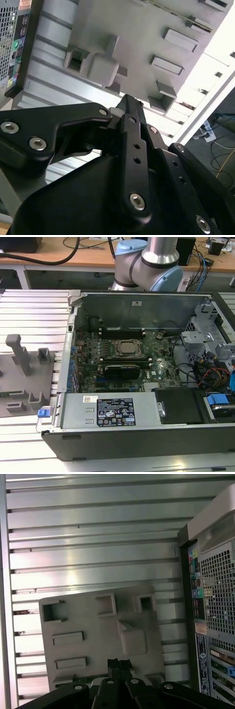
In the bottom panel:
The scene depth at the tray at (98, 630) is 357 mm.
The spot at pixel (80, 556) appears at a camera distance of 370 mm.
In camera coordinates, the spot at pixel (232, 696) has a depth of 293 mm.
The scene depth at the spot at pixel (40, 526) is 366 mm.
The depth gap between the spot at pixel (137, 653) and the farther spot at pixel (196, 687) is 133 mm.
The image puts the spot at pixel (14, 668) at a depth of 349 mm.
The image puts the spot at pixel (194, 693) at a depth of 106 mm.
